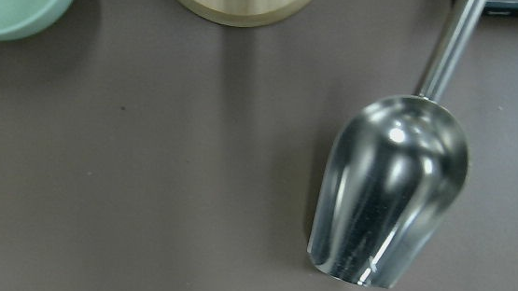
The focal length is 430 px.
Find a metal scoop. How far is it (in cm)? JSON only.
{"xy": [399, 159], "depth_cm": 31.8}
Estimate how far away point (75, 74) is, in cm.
33.7
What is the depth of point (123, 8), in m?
0.34
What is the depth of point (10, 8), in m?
0.32
